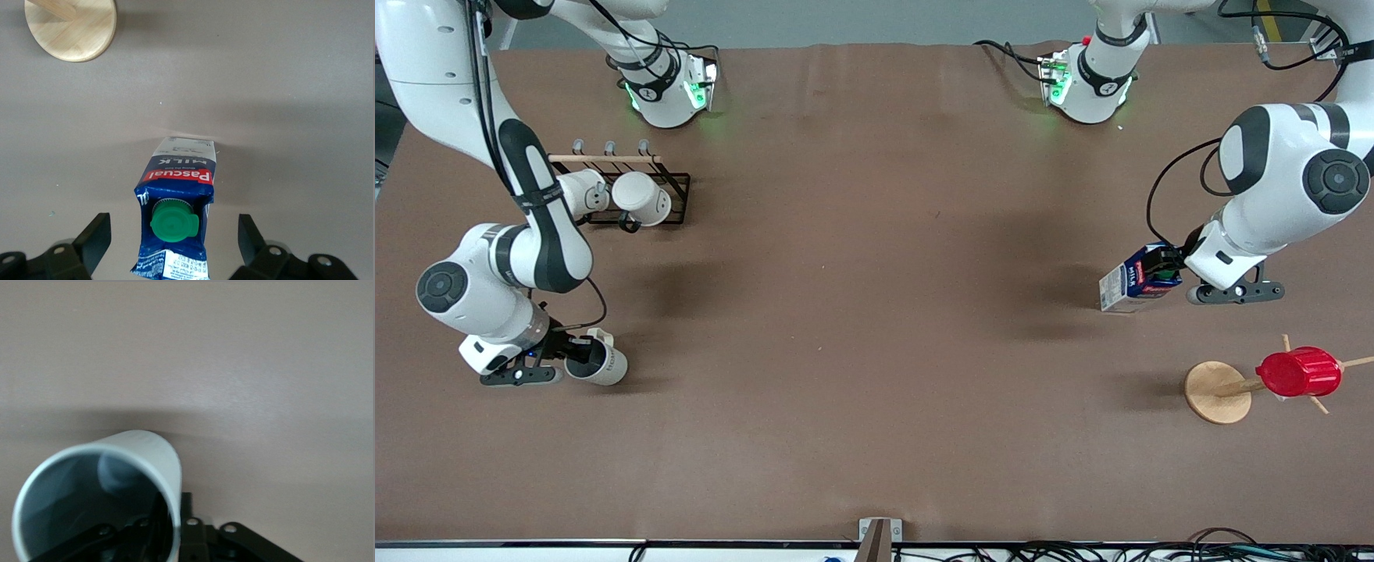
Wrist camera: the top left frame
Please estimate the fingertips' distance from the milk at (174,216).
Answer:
Roughly 0.9 cm
